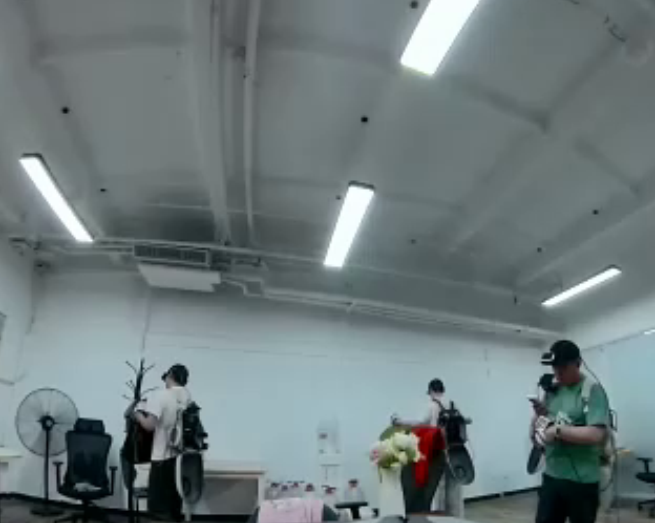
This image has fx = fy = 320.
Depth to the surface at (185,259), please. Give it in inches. 142.0 inches.
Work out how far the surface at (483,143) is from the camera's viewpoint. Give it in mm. 2948 millimeters.
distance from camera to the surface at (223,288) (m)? 4.351 meters.
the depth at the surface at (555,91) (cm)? 231.9 centimeters.
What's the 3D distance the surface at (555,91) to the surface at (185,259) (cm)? 394.6 centimeters.
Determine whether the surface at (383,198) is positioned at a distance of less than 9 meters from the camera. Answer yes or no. Yes.
